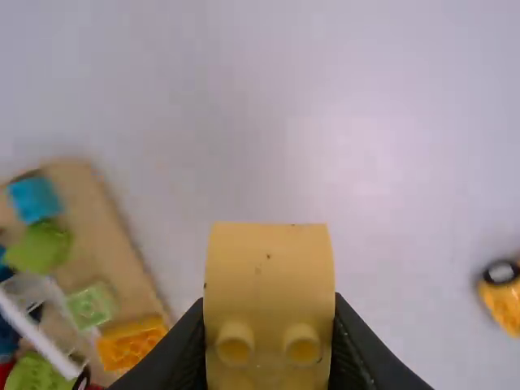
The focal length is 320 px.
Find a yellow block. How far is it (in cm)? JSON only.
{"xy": [270, 280], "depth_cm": 7.4}
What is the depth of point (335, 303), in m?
0.075
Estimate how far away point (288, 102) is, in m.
0.256
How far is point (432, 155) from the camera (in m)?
0.259
